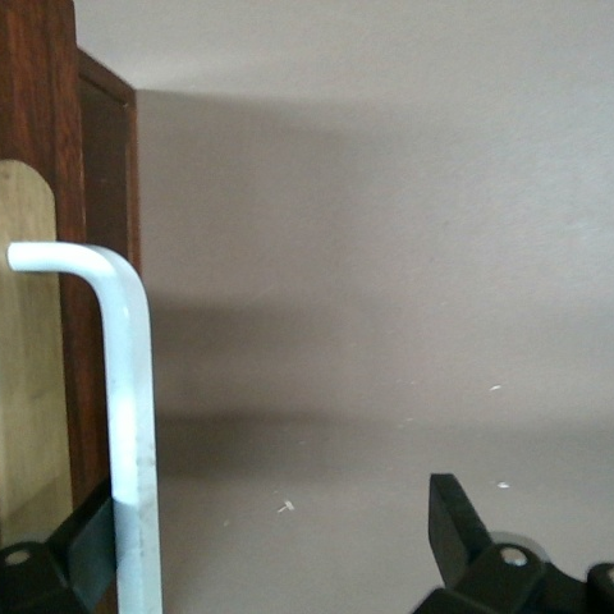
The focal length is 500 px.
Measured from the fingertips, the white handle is 0.093 meters away.
